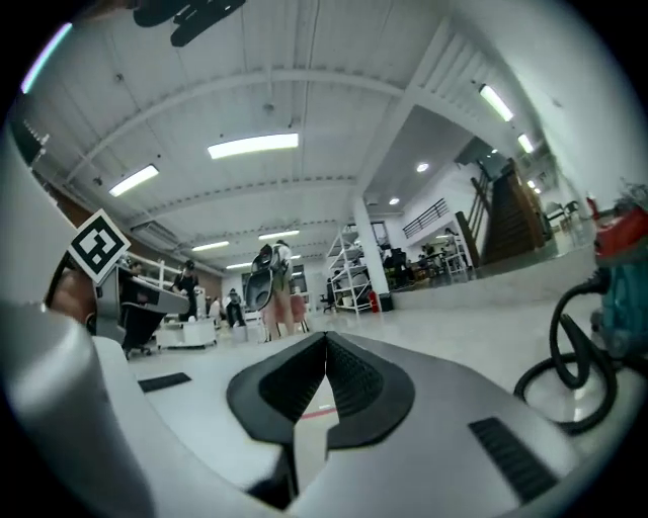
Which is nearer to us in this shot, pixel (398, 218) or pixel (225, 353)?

pixel (225, 353)

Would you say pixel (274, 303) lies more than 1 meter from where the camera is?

yes

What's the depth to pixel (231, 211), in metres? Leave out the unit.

3.39

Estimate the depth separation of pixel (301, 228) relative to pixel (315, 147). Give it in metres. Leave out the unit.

2.57

